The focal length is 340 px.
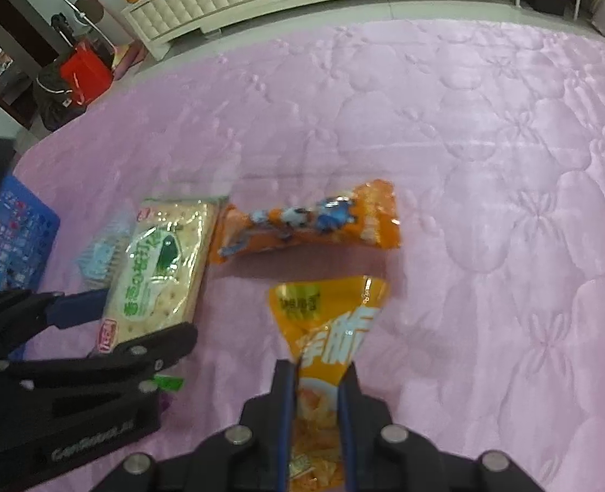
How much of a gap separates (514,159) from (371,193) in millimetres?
104

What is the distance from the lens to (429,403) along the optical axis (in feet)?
0.443

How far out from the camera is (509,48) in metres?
0.218

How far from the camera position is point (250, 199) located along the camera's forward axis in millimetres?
220

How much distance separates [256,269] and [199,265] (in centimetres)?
3.5

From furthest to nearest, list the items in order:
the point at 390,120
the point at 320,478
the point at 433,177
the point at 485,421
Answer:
the point at 390,120
the point at 433,177
the point at 485,421
the point at 320,478

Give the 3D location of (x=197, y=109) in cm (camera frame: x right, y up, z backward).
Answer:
(-10.1, 13.4, -29.4)

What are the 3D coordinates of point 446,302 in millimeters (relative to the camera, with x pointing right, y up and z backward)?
(71, -27, -153)

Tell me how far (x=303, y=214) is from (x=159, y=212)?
0.350 feet

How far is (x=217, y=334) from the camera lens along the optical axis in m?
0.185

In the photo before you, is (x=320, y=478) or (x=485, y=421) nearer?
(x=320, y=478)

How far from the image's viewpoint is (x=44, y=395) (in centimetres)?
7.7

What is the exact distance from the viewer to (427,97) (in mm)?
215

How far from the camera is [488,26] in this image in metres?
0.238

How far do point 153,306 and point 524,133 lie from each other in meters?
0.260

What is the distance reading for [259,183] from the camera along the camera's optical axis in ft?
0.734

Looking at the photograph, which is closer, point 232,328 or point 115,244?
point 232,328

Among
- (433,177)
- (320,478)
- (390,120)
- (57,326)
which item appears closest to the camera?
(320,478)

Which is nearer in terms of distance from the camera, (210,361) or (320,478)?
(320,478)

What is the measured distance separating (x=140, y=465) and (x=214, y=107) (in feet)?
0.961

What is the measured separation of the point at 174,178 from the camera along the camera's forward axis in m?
0.257

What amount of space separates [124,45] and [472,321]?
2.280 m

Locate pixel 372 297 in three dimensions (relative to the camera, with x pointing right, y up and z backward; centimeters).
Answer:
(2.5, -1.8, -11.6)
